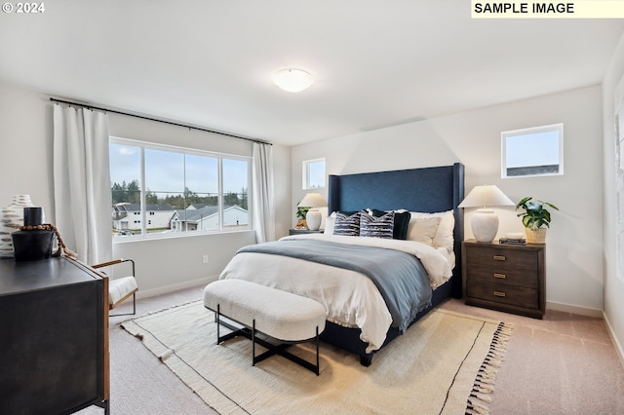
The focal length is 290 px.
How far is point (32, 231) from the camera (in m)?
1.230
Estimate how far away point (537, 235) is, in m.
3.117
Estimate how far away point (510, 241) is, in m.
3.184
